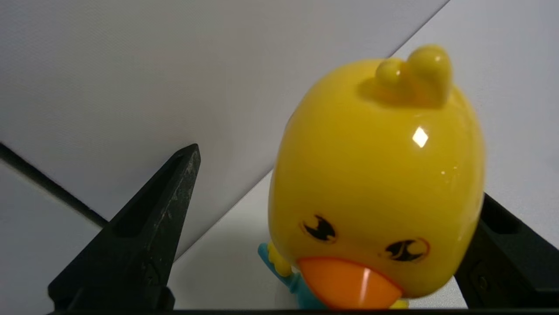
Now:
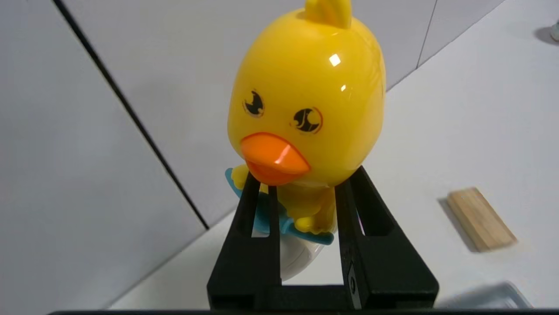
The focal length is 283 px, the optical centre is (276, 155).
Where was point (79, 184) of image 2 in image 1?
out of view
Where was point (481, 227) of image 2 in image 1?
out of view
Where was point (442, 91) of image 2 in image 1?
[512, 16]
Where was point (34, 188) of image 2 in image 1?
out of view
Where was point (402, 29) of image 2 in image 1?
out of view
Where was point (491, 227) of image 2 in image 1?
out of view
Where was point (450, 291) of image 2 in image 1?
out of view
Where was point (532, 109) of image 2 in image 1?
out of view
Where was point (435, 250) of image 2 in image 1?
out of view
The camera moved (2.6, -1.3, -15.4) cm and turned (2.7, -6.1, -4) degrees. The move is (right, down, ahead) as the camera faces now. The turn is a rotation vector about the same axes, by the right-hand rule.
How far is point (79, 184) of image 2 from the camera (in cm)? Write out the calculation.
In image 1: out of view, so can't triangulate
Estimated depth: about 19.1 cm
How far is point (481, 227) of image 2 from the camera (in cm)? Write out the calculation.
In image 1: out of view, so can't triangulate
Estimated depth: about 26.3 cm
